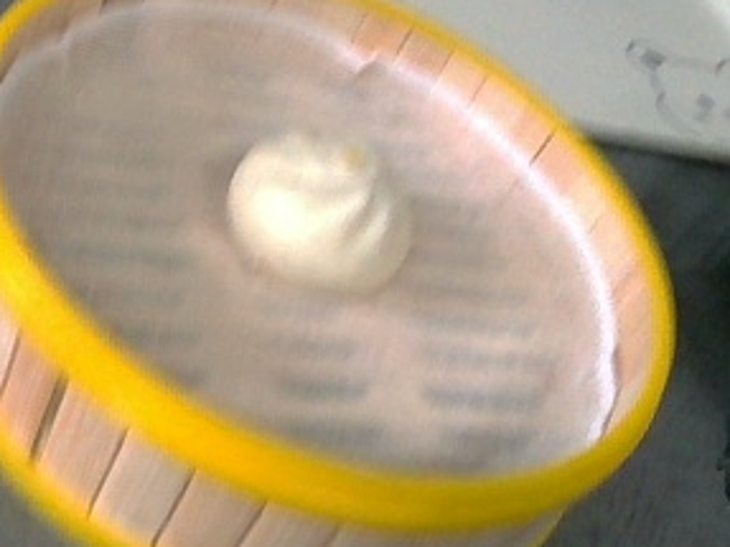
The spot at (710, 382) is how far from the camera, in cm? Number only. 41
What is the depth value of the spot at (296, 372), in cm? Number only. 29
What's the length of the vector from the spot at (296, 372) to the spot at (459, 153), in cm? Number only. 14
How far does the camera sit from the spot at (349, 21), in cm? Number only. 38
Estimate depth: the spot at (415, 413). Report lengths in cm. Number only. 29
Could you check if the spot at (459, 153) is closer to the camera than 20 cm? No.
